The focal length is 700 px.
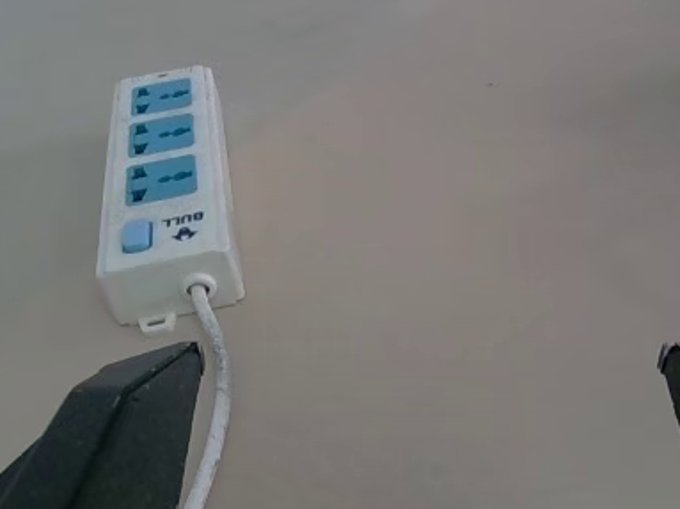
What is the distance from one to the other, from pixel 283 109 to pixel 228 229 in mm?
155

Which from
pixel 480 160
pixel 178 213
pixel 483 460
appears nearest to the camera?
pixel 483 460

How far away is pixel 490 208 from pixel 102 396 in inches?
11.60

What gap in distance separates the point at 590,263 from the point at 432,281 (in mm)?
72

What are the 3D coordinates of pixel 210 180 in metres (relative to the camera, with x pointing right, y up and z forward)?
(-0.058, 0.033, 0.322)

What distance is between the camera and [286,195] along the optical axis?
37.3 centimetres

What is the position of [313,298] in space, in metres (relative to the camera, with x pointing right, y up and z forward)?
(-0.012, -0.020, 0.315)

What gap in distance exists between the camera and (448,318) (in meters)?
0.30

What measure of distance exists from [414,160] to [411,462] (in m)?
0.19

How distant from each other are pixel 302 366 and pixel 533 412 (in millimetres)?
93

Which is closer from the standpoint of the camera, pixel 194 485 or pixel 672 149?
pixel 194 485

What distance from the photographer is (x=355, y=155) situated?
1.289ft

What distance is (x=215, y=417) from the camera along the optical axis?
0.27 m

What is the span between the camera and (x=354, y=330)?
29.8 centimetres

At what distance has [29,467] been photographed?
0.07m

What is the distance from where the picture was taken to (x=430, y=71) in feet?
1.49

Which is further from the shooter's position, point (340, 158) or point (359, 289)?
point (340, 158)

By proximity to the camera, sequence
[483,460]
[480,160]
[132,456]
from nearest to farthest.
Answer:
1. [132,456]
2. [483,460]
3. [480,160]

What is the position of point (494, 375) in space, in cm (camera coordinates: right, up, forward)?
(6.1, -4.8, 27.3)

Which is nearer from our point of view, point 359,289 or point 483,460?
point 483,460

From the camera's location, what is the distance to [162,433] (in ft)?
0.28

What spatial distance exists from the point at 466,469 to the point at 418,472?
0.02 metres

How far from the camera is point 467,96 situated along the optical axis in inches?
16.89
